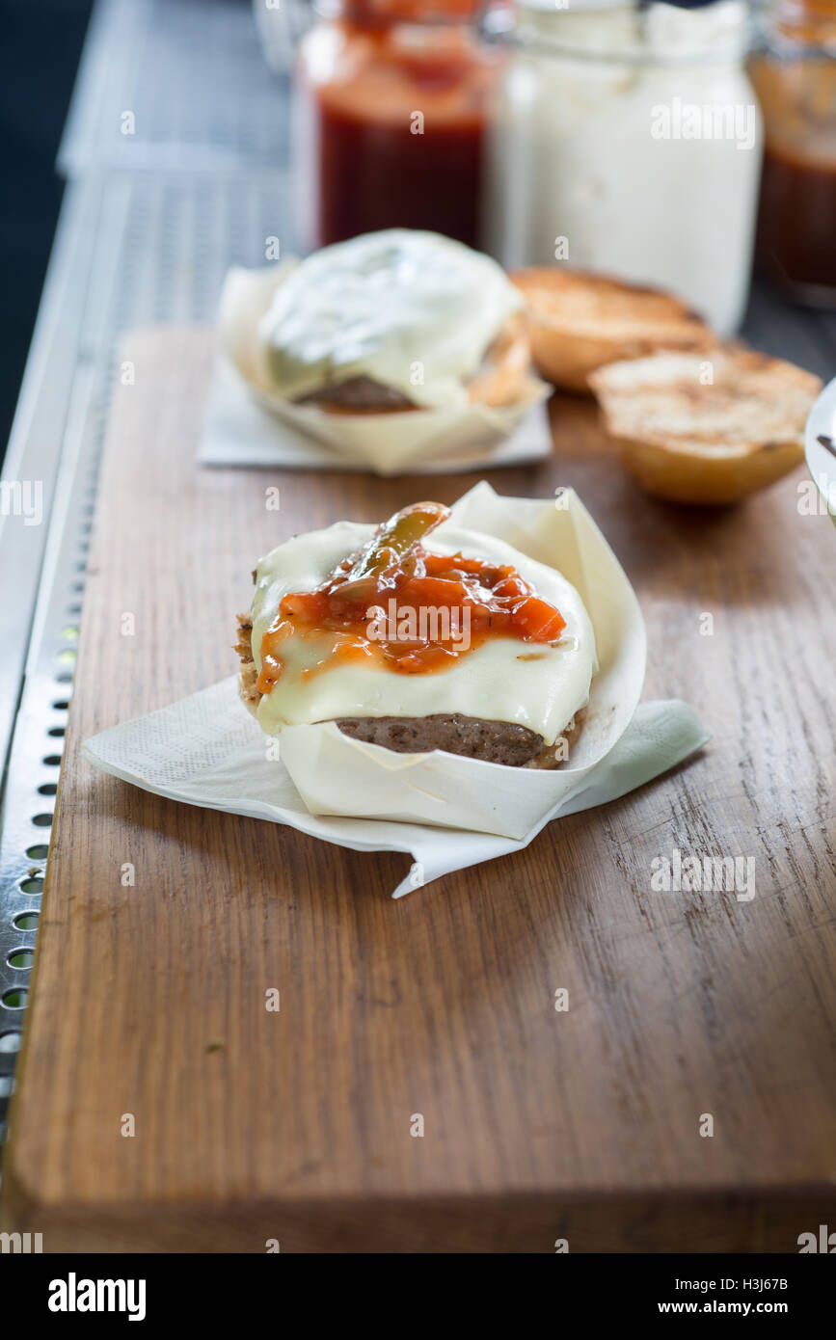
The burger patty at (433, 727) to the tomato salsa at (409, 604), how far? (Unit: millimeters)
=> 40
The melted cheese slice at (450, 690) to the spot at (434, 1081), how far? (Unit: millimeters)
=> 125
The sesame-free bun at (705, 422) to the spot at (593, 207), how far? (Unit: millimeters)
=> 175
The spot at (214, 547) to the spot at (57, 1143), how far? (Unit: millimeters)
=> 297
